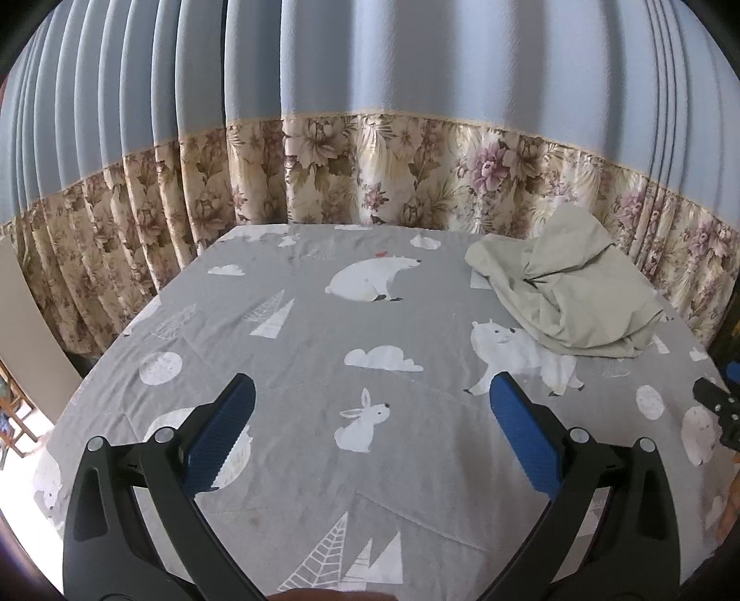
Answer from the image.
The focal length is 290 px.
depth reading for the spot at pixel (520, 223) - 0.67 metres
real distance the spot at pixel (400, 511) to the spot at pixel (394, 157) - 0.56 metres
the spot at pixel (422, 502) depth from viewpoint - 0.17 metres
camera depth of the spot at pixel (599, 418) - 0.20 metres
